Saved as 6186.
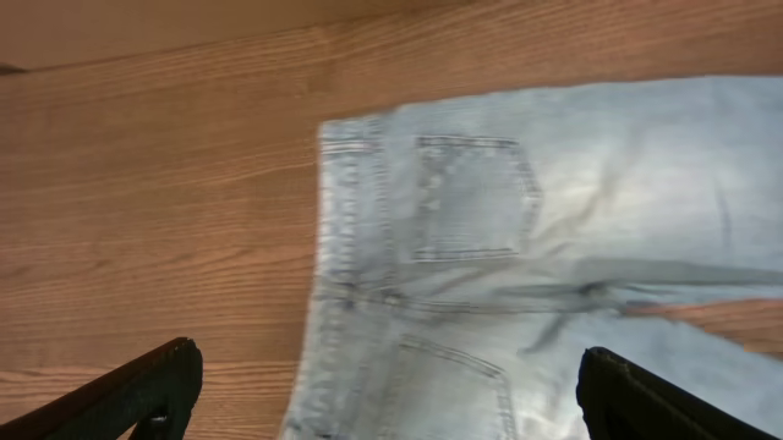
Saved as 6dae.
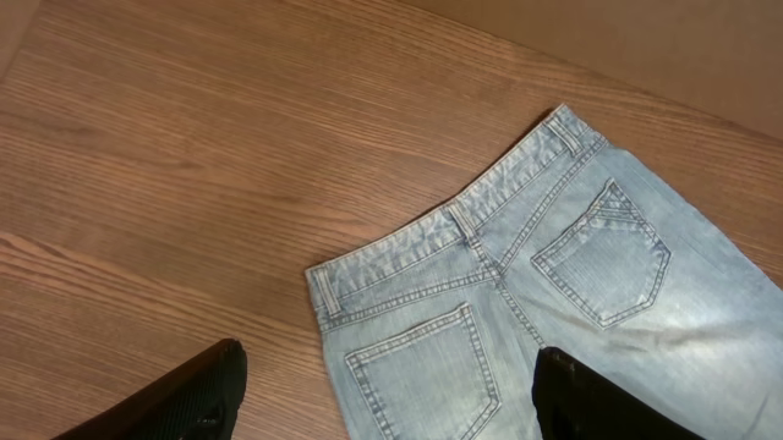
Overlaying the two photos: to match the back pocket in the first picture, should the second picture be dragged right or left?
Left
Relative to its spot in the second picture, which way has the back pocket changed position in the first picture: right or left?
Left
